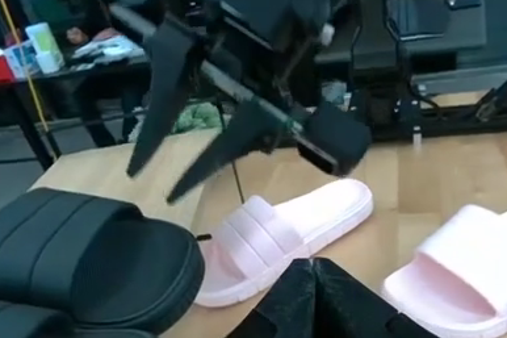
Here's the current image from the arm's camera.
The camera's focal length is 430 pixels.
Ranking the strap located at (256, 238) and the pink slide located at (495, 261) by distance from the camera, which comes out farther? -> strap
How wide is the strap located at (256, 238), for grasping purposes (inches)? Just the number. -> 2.7
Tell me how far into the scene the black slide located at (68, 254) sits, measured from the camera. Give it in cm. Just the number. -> 21.8
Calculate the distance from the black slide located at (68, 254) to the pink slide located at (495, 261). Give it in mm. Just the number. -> 321
